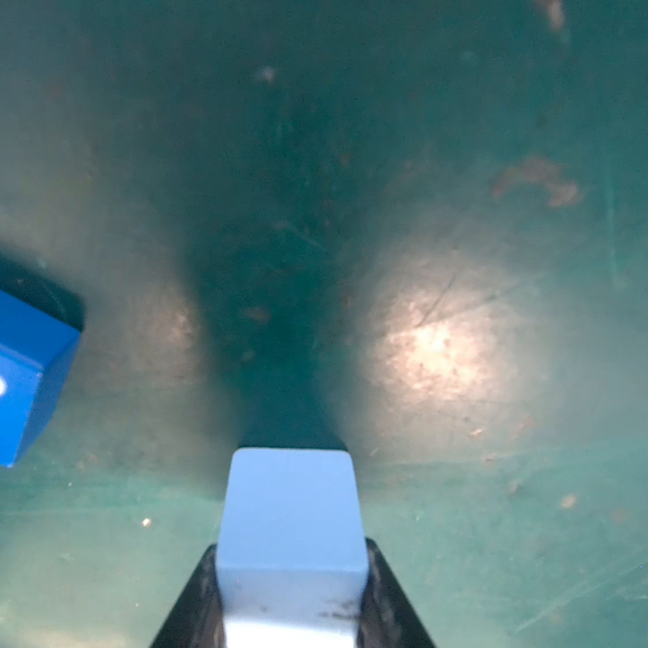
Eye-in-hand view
In the image from the wrist camera, what shift lines the gripper up on the light-blue block near x=290, y=507, in centimeters? Answer in a sentence. The alignment correction needed for the light-blue block near x=290, y=507 in the gripper's own frame is 0.1cm right and 1.8cm up.
